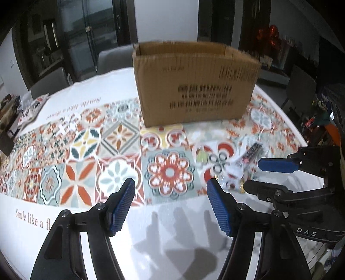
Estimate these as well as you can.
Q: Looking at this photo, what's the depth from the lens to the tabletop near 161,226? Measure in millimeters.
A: 164 millimeters
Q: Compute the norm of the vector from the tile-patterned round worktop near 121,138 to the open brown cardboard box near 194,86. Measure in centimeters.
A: 17.5 centimeters
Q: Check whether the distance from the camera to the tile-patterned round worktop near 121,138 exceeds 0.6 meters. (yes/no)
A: No
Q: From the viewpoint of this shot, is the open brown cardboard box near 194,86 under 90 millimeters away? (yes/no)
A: No
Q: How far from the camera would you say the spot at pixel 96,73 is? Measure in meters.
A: 1.179 meters
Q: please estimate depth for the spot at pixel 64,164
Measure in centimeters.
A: 22.2 centimeters
